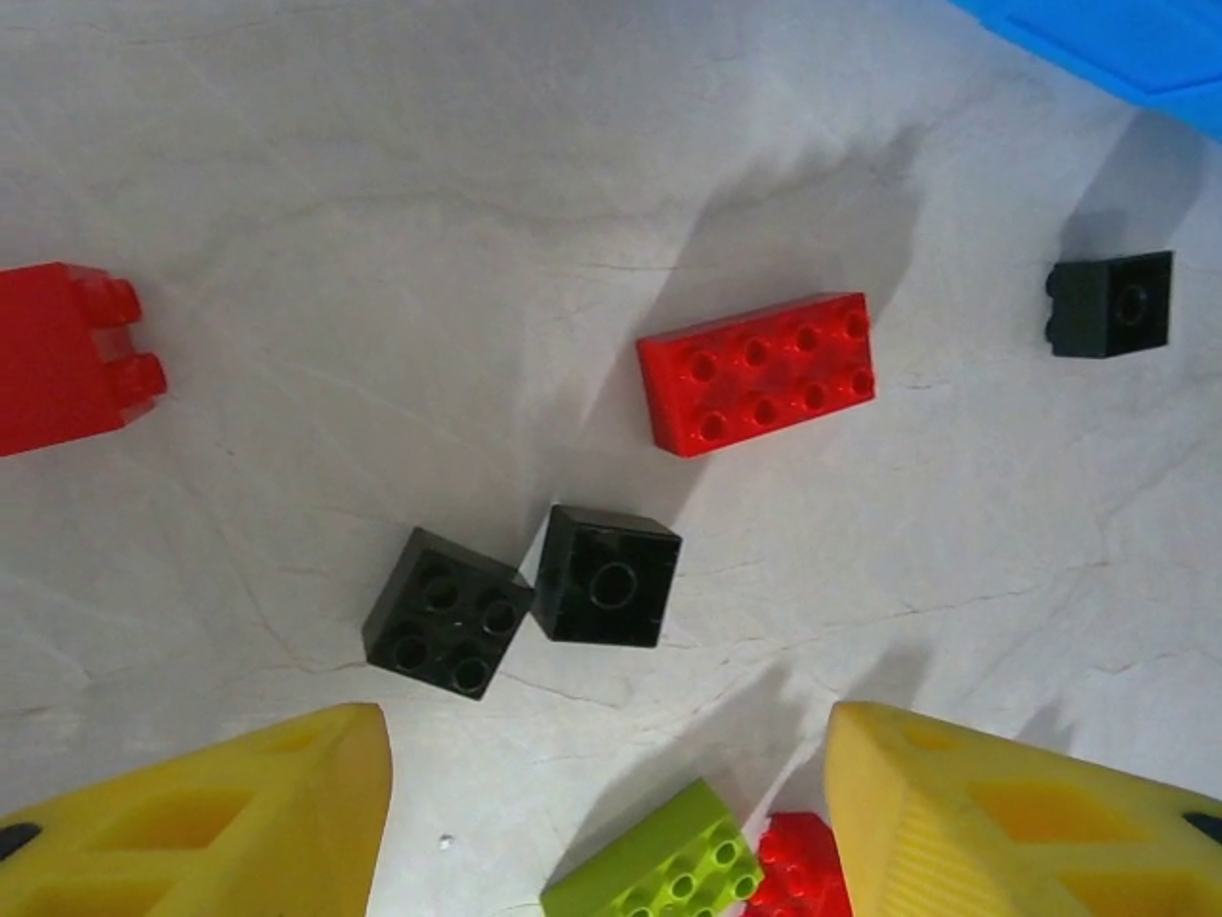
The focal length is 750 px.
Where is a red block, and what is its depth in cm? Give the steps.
Position in the image: (73, 377)
Edge pixels: (83, 268), (83, 436)
Span in pixels = 436 - 268 = 168 px
Real span ≈ 3.2 cm
Depth = focal length * real span / span in pixels = 750 * 3.2 / 168 = 14.3 cm
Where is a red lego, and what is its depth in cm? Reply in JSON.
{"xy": [804, 879], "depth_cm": 24.0}
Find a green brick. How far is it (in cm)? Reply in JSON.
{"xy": [684, 864], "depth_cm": 22.6}
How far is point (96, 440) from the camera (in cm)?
16.7
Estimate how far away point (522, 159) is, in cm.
18.9
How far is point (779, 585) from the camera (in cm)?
24.2
